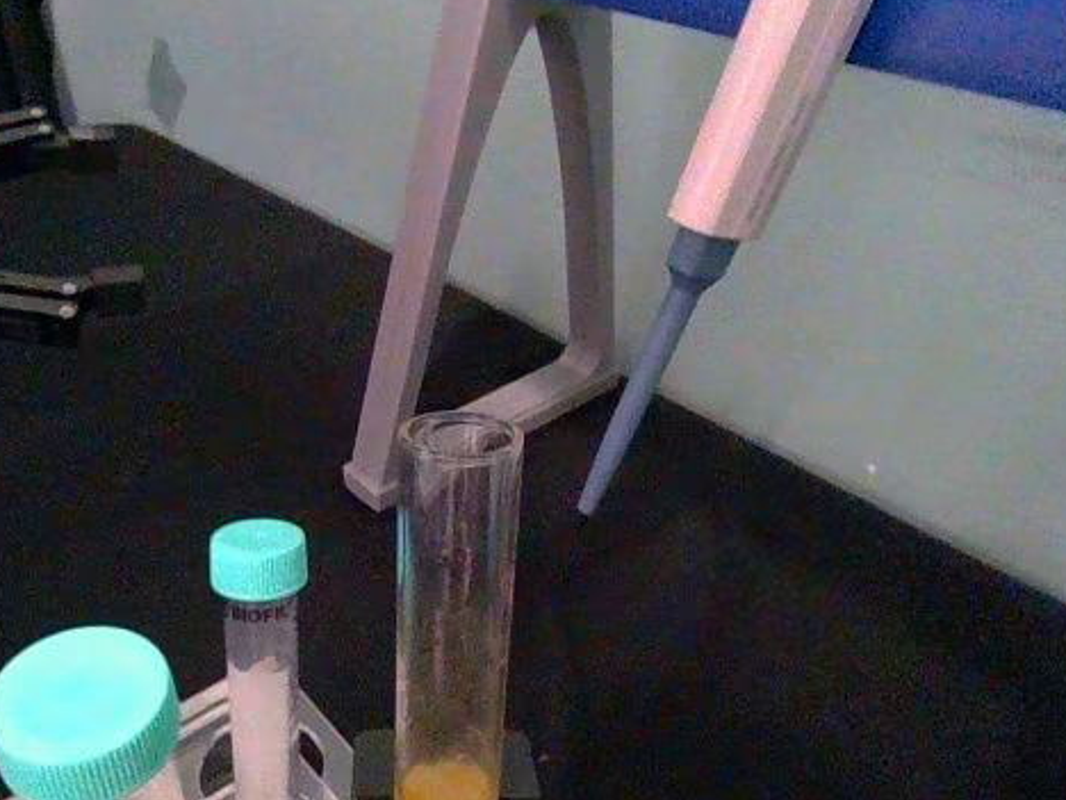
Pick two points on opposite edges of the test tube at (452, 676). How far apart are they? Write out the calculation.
Real span ≈ 1.5 cm
Opposite edges: (397, 676), (504, 677)
Span in pixels = √((504 - 397)² + (677 - 676)²) = 107 px
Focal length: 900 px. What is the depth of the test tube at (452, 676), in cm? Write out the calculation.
Depth = focal length · real span / span in pixels = 900 · 1.5 / 107 = 12.6 cm
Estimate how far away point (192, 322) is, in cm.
51.9
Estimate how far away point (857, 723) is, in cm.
30.9
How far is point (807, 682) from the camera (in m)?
0.322
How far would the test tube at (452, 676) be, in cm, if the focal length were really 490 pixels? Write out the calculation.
Depth = focal length · real span / span in pixels = 490 · 1.5 / 107 = 6.9 cm
